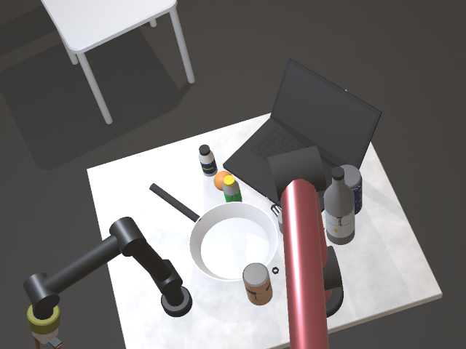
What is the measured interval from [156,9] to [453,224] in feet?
4.342

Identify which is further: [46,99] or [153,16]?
[46,99]

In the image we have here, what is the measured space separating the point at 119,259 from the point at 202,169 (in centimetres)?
34.6

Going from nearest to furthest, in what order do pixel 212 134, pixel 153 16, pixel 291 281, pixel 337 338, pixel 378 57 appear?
1. pixel 291 281
2. pixel 212 134
3. pixel 337 338
4. pixel 153 16
5. pixel 378 57

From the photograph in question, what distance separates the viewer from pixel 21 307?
117.20 inches

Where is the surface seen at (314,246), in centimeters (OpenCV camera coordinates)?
(17.0, 15.0, 174.0)

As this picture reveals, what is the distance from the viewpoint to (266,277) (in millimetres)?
2051

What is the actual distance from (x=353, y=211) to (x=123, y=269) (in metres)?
0.641

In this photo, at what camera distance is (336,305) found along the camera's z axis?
2081 millimetres

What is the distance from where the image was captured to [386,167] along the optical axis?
121.95 inches

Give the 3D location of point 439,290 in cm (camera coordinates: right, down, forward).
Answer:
(52.2, 29.4, 210.3)

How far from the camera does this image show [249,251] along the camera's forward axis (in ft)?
7.308

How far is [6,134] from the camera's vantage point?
11.218 feet

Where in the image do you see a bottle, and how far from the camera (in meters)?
(231, 190), 2.246 meters

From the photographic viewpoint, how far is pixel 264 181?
2333 millimetres

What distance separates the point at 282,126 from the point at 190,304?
0.608 meters

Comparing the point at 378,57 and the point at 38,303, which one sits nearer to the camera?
the point at 38,303

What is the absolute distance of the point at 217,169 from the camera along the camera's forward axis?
2.385 metres
